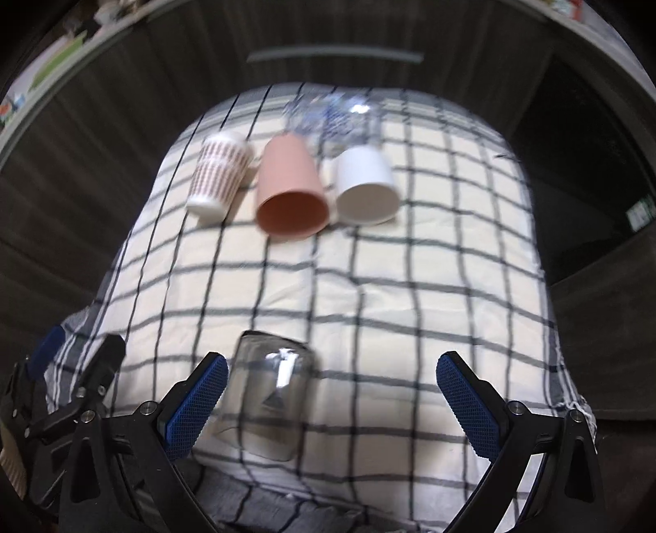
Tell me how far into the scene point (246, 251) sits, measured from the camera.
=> 26.3 cm
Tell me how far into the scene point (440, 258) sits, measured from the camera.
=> 25.0 cm
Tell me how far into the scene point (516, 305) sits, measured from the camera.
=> 22.7 cm
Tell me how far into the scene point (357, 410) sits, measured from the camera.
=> 20.6 cm
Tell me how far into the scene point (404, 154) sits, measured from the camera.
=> 29.7 cm
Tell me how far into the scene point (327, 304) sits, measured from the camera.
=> 23.8 cm
